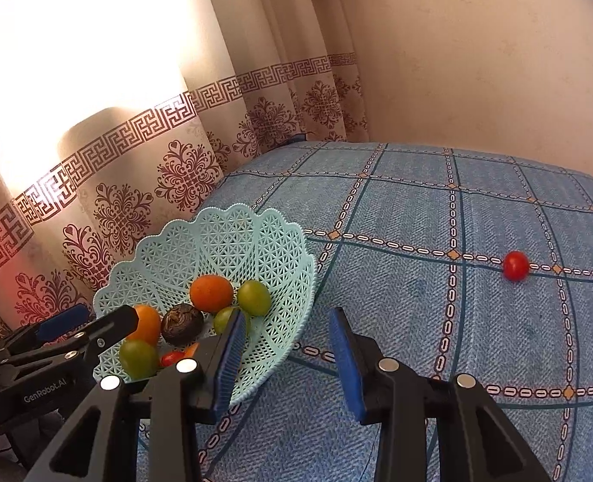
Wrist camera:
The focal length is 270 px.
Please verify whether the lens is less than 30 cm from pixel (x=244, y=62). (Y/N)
N.
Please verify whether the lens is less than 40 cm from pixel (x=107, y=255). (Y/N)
Y.
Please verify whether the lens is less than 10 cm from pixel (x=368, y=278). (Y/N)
N.
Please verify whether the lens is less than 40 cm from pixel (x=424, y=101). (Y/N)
N.
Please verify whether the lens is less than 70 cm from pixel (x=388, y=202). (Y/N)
Y.
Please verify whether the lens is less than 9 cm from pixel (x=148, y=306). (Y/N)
N.
